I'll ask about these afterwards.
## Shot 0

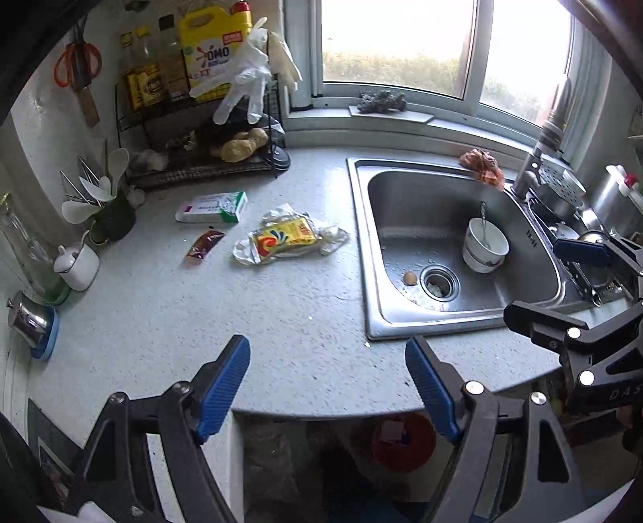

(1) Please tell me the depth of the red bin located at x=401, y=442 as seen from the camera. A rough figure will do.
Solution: 0.69 meters.
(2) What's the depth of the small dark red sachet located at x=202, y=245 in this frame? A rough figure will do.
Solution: 0.35 meters.
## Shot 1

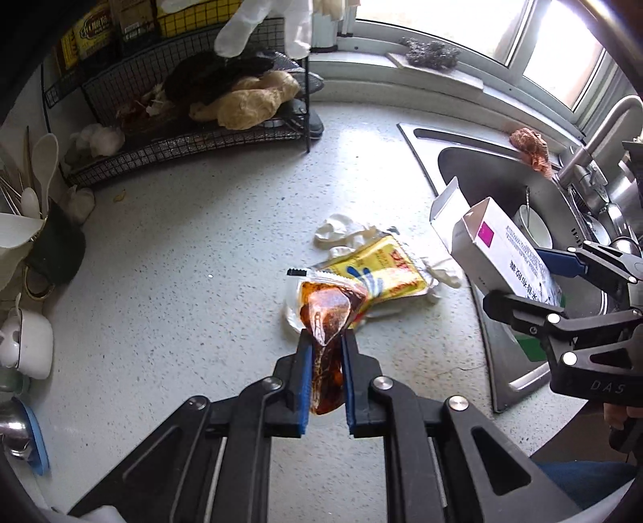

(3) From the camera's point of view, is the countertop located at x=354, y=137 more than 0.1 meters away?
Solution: Yes.
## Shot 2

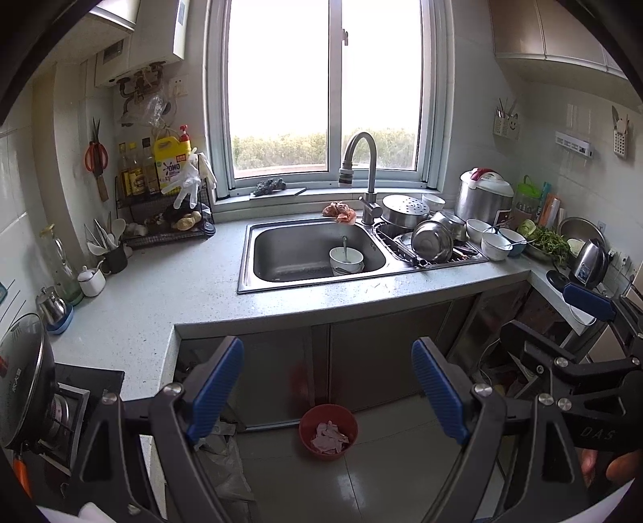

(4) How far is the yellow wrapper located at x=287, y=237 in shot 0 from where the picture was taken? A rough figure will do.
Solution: 0.33 meters.
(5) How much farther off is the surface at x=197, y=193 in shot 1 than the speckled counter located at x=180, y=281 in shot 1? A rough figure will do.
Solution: 0.04 meters.
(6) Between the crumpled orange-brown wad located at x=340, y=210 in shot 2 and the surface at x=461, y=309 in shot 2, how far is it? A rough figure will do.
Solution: 0.55 meters.
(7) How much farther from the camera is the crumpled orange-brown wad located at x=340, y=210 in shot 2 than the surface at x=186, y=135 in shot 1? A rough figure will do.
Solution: 0.66 meters.
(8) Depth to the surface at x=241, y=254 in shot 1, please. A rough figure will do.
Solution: 0.22 meters.
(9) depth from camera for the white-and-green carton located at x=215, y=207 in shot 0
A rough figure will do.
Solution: 0.38 meters.
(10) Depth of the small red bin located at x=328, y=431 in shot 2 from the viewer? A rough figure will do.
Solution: 0.84 meters.
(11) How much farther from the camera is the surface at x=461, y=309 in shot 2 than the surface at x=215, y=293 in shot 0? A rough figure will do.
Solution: 0.38 meters.
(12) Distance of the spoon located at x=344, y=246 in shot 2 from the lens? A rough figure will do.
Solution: 0.90 meters.
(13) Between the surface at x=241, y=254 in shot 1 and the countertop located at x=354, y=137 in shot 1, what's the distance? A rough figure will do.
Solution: 0.22 meters.
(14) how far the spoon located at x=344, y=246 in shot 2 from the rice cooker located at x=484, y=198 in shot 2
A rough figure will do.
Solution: 0.58 meters.
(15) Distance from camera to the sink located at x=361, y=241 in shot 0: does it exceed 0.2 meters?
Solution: Yes.
